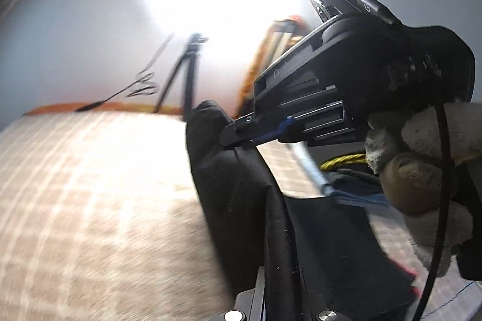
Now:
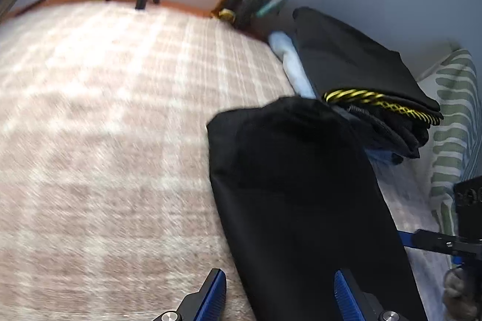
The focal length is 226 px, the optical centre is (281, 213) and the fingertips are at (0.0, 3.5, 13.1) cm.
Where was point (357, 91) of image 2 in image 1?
[343, 157]
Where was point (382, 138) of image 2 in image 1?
[372, 185]
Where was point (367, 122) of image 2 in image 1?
[353, 176]
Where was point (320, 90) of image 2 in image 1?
[319, 165]
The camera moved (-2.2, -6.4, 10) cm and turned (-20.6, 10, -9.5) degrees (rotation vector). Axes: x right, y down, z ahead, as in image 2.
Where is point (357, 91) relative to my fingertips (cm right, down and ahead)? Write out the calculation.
Match in image 1: (343, 157)
Lens distortion: too large to triangulate
Estimated depth ≈ 22.7 cm
Right of the camera ≈ 9.0 cm
Down from the camera ≈ -14.4 cm
From the fingertips = (right, down, depth) − fingertips = (9.0, -14.4, 22.7) − (0.0, 3.5, 13.1) = (9.0, -17.9, 9.6) cm
Between the fingers? no
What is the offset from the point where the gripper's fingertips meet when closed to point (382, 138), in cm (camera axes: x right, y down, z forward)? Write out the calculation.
Match in image 1: (372, 185)
Lens distortion: too large to triangulate
Estimated depth ≈ 27.7 cm
Right of the camera ≈ 14.0 cm
Down from the camera ≈ -10.3 cm
From the fingertips = (right, down, depth) − fingertips = (14.0, -10.3, 27.7) − (0.0, 3.5, 13.1) = (14.0, -13.8, 14.6) cm
Between the fingers? no
